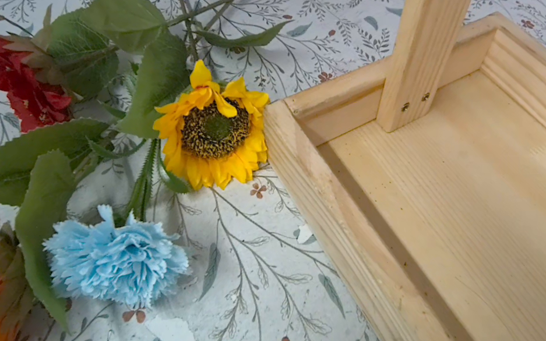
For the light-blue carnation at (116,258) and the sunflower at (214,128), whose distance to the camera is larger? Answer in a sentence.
Between the light-blue carnation at (116,258) and the sunflower at (214,128), the greater distance from the camera belongs to the sunflower.
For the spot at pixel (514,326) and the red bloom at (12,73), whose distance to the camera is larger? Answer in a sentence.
Between the spot at pixel (514,326) and the red bloom at (12,73), the greater distance from the camera belongs to the red bloom at (12,73).
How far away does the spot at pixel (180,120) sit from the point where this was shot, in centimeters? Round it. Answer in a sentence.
Relative to the camera, the spot at pixel (180,120) sits at a depth of 27 cm.
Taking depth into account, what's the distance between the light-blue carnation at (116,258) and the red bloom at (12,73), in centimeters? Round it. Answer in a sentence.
The Euclidean distance from the light-blue carnation at (116,258) to the red bloom at (12,73) measures 15 cm.
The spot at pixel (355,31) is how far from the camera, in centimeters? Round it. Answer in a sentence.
The camera is separated from the spot at pixel (355,31) by 40 cm.
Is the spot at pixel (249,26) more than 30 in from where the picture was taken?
No.
